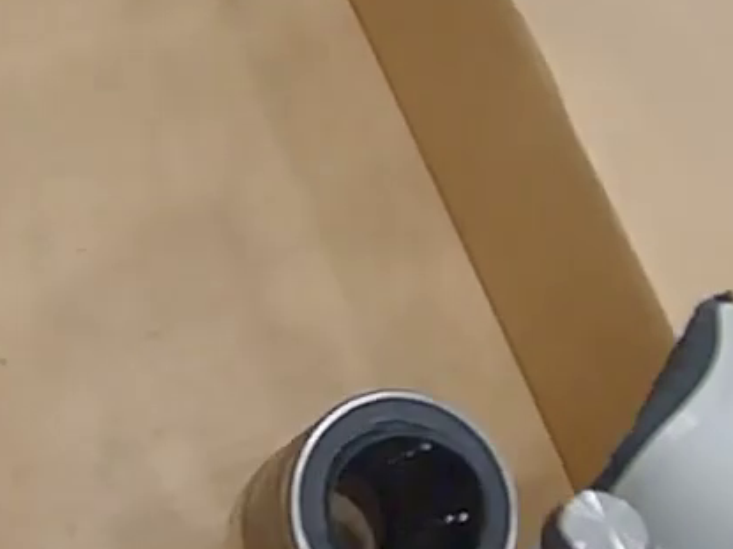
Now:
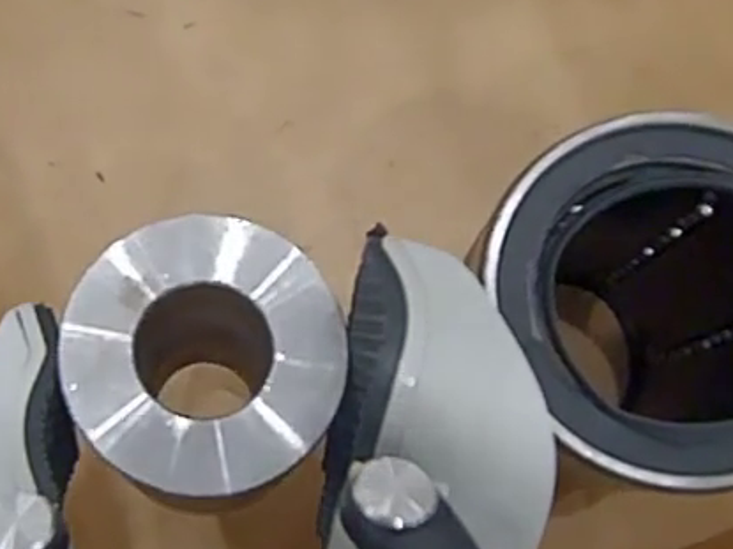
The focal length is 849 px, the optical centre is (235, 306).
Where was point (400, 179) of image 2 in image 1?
[232, 386]
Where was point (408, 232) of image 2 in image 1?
[235, 422]
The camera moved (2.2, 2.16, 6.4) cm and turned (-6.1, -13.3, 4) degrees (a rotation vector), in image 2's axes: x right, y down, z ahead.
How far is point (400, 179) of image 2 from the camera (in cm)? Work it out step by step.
Same point in image 1: (232, 386)
Lens distortion: small
With the camera's turn undone = (232, 386) rotated by (6.1, 13.3, -4) degrees = (435, 289)
Shift in y = 289 - 179 = 110 px
Pixels from centre = 289 - 306 = -17 px
Depth = (focal length * move down - pixels from centre * move ahead) / shift = (849 * 2.16 - (-17) * 6.4) / 110 = (1833.84 - (-108.8)) / 110 = 1942.64 / 110 = 17.7 cm
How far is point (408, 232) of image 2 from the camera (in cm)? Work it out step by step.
Same point in image 1: (235, 422)
Lens distortion: small
With the camera's turn undone = (235, 422) rotated by (6.1, 13.3, -4) degrees = (440, 325)
Shift in y = 325 - 232 = 93 px
Pixels from centre = 325 - 306 = 19 px
Depth = (focal length * move down - pixels from centre * move ahead) / shift = (849 * 2.16 - 19 * 6.4) / 93 = (1833.84 - 121.6) / 93 = 1712.24 / 93 = 18.4 cm
